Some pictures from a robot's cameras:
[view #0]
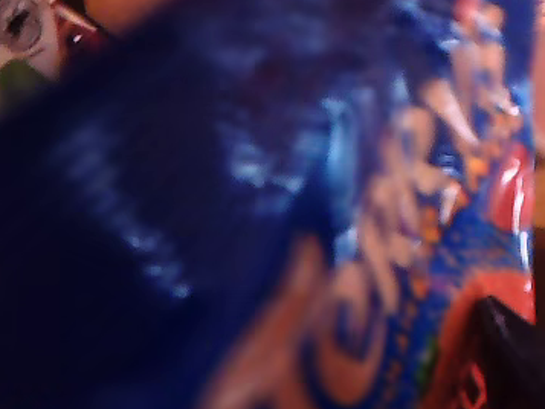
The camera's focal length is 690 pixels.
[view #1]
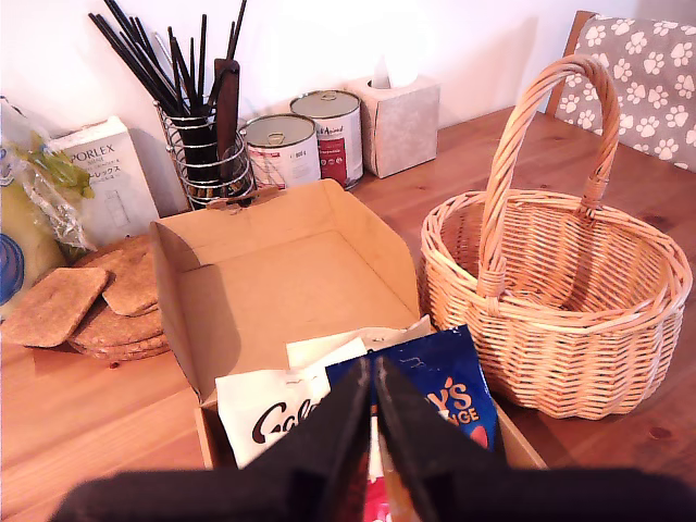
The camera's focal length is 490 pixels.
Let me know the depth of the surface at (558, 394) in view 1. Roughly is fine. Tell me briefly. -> 381 mm, roughly.
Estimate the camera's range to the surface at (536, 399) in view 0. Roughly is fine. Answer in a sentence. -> It's 94 mm away.
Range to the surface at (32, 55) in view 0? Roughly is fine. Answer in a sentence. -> It's about 178 mm away.
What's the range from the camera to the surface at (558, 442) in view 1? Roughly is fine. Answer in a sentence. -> The depth is 399 mm.
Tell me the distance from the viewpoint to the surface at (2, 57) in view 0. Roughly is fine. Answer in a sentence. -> It's roughly 169 mm from the lens.
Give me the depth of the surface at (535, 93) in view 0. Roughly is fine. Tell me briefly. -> About 246 mm from the camera.
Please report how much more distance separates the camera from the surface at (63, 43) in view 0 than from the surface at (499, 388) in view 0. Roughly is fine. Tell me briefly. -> 78 mm, approximately.
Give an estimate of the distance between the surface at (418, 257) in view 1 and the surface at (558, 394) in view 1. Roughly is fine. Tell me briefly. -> Somewhere around 264 mm.
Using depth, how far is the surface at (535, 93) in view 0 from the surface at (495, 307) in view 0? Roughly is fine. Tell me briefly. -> 150 mm
